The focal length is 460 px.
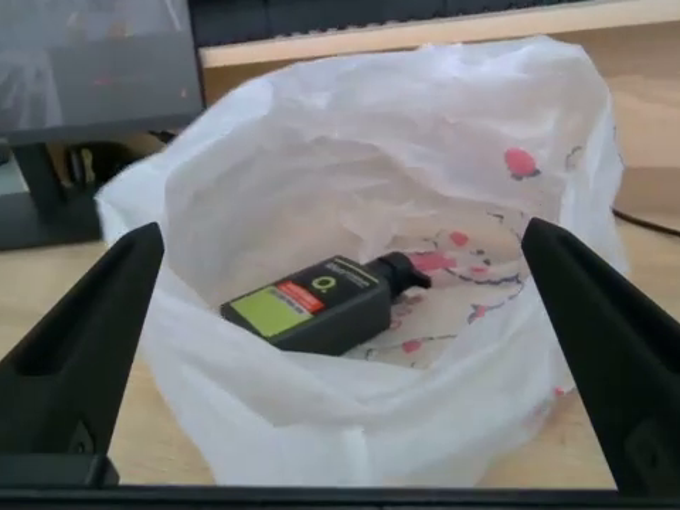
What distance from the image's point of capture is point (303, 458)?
0.540ft

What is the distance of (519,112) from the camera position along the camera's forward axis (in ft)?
1.252

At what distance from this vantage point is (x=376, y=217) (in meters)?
0.423

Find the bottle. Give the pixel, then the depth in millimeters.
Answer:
(318, 303), 291 millimeters

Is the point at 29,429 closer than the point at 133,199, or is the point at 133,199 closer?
the point at 29,429

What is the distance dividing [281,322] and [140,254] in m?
0.178

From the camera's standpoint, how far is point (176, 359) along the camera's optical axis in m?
0.174

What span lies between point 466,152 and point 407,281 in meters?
0.134

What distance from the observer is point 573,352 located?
10.3 centimetres

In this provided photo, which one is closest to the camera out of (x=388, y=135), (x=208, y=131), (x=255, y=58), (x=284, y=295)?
(x=208, y=131)

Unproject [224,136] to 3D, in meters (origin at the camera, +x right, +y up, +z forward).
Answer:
(-0.060, 0.062, 0.239)

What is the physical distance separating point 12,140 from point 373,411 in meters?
0.551

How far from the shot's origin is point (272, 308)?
29.1 centimetres

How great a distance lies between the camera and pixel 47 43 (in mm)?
488

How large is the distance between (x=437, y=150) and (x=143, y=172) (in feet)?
0.844

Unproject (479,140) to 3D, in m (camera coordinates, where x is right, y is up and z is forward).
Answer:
(0.115, 0.094, 0.392)

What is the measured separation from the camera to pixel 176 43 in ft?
1.603
